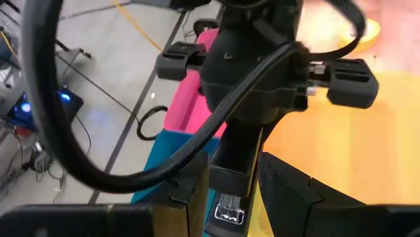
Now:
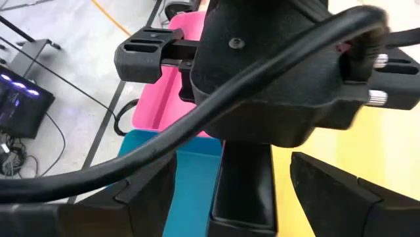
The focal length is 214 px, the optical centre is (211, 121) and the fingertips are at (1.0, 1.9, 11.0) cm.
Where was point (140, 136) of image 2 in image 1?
[172, 136]
